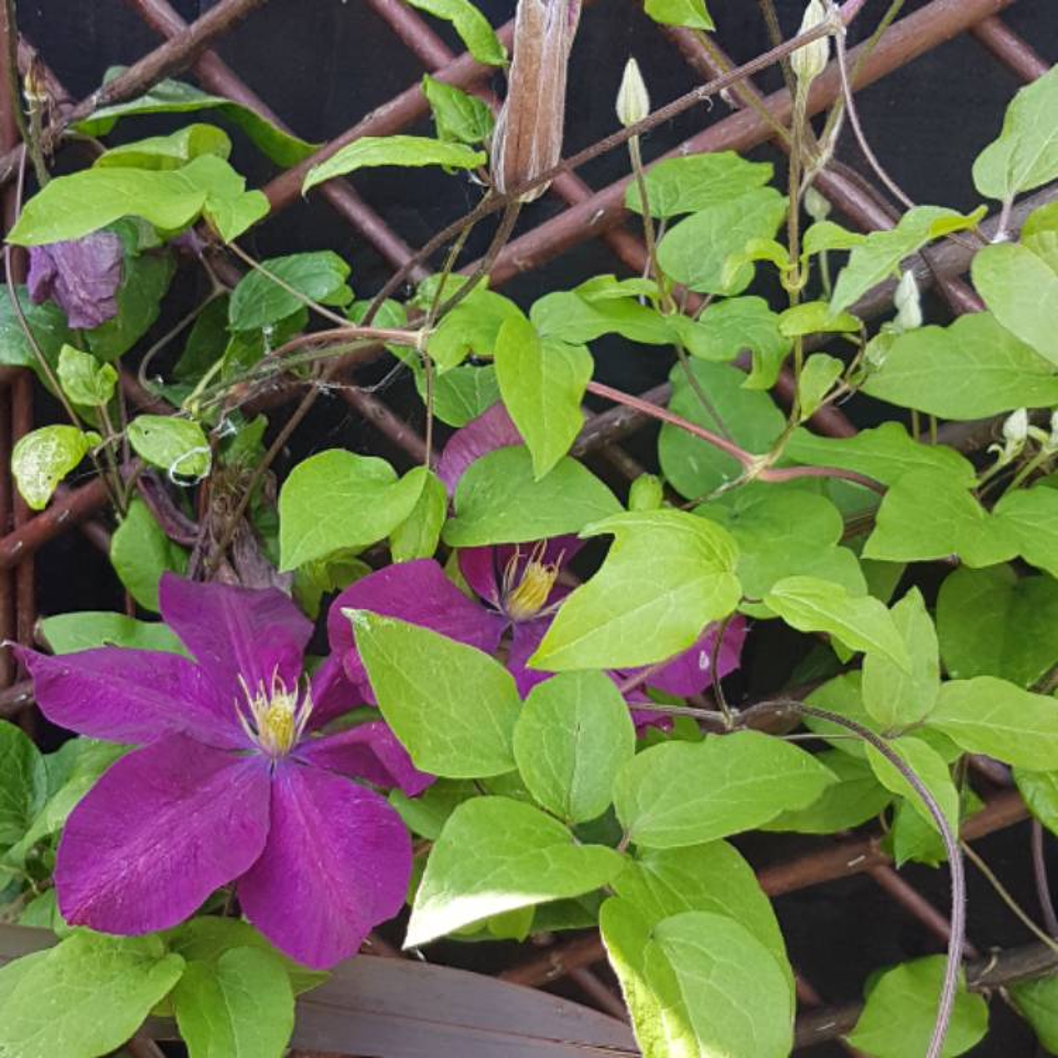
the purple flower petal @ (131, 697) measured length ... 6.7 centimeters
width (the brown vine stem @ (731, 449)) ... 0.4 centimeters
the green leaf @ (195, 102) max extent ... 8.8 centimeters
